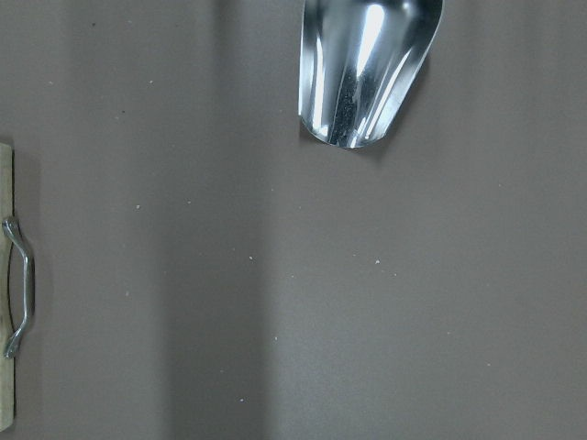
### please estimate depth for the metal scoop @ x=367, y=69
Reply in plain English.
31.3cm, roughly.

### Give the depth of the spot at pixel x=99, y=296 relative to the camera. Reply in plain English.
Estimated at 35.5cm.

### How much distance separates the camera from the spot at pixel x=322, y=306? Reply in plain English.
Roughly 34.5cm.

### Please give distance of the metal scoop @ x=367, y=69 from the spot at pixel x=359, y=319. Reply in plain English.
It's about 19.4cm.

### Give me the depth of the spot at pixel x=359, y=319. Reply in plain English.
Maybe 34.3cm.

### please estimate depth for the spot at pixel x=468, y=60
Reply in plain English.
That's 33.0cm.

### How far does the camera sit from the spot at pixel x=569, y=230? Reply in plain English.
Maybe 33.1cm.

